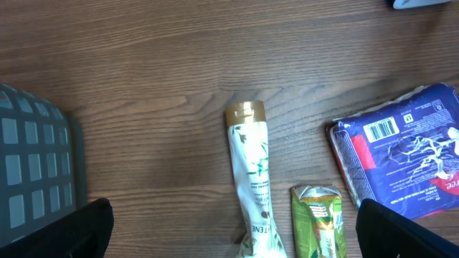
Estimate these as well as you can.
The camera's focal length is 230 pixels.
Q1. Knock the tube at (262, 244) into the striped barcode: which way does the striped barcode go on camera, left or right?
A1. right

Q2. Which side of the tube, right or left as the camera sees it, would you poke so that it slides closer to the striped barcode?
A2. left

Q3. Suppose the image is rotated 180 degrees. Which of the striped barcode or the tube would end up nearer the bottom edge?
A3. the striped barcode

